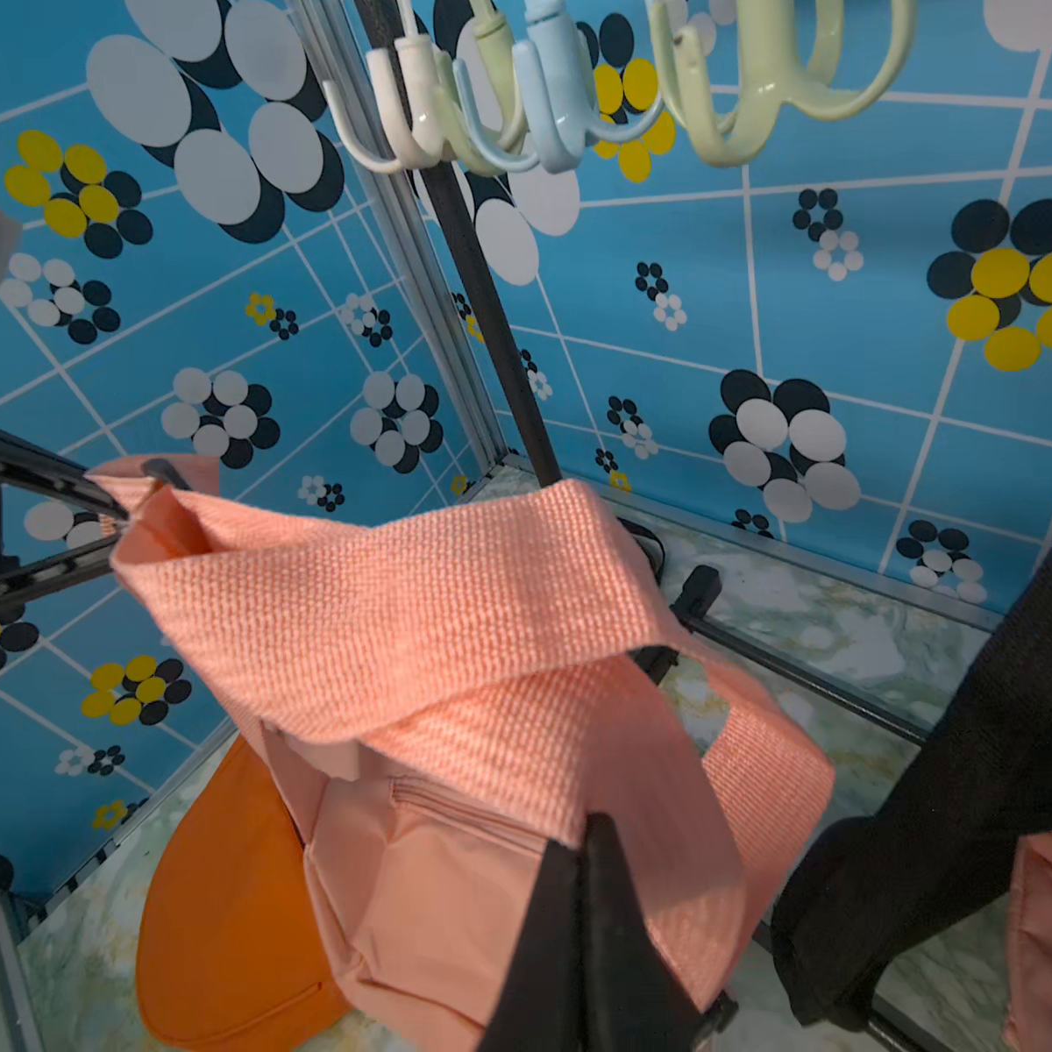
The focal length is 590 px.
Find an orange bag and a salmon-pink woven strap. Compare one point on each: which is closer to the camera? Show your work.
Orange bag: at (238, 988), depth ≈ 44.6 cm
Salmon-pink woven strap: at (437, 637), depth ≈ 9.7 cm
Depths: 9.7 < 44.6
Closer: salmon-pink woven strap
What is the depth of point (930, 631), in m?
0.54
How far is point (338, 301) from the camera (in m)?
0.71
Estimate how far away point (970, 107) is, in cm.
35.8
